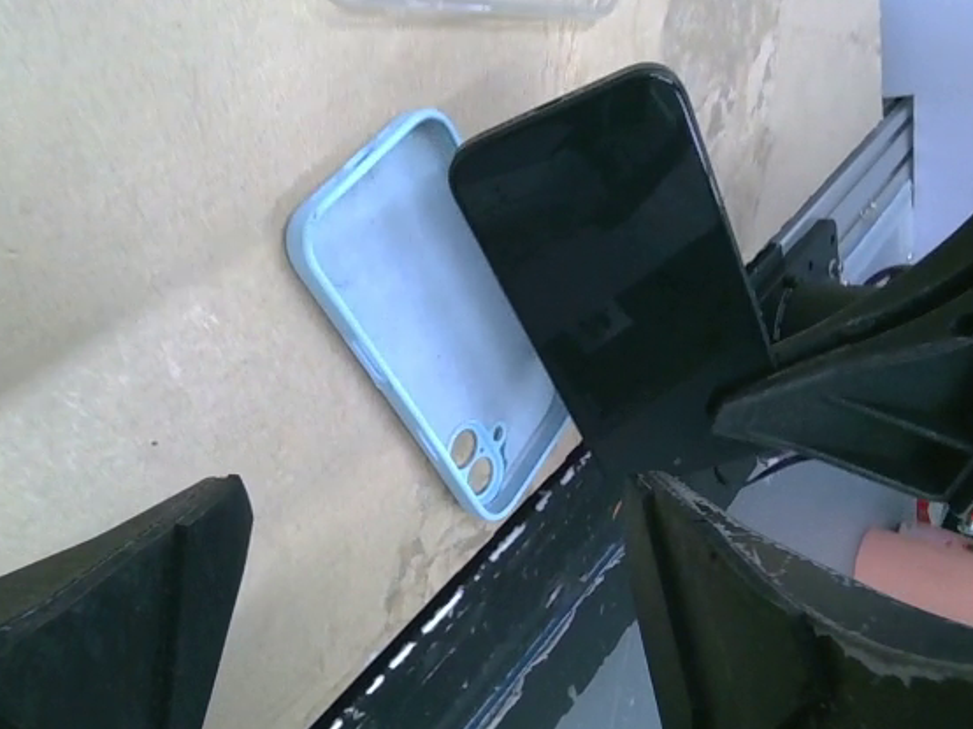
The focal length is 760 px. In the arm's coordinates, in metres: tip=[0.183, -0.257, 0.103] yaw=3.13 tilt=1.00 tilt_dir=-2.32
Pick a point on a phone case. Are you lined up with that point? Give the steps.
Phone case: pixel (380, 241)
Going straight down, the gripper lands at: (200, 410)
Error right in the picture ≈ 0.064 m
Error up in the picture ≈ 0.048 m
Picture right, in the arm's axes = (cos(yaw), sin(yaw)) = (cos(3.13), sin(3.13)) = (-1.000, 0.012)
Picture up, in the arm's axes = (-sin(yaw), cos(yaw)) = (-0.012, -1.000)
Move = error right * picture right + error up * picture up = 0.064 * (-1.000, 0.012) + 0.048 * (-0.012, -1.000) = (-0.065, -0.047) m
New position = tip + move = (0.183, -0.257) + (-0.065, -0.047) = (0.118, -0.304) m
Distance to move = sqrt((-0.065)^2 + (-0.047)^2) = 0.080 m
Lined up (within 0.02 m)? 0.080 >= 0.02, so no
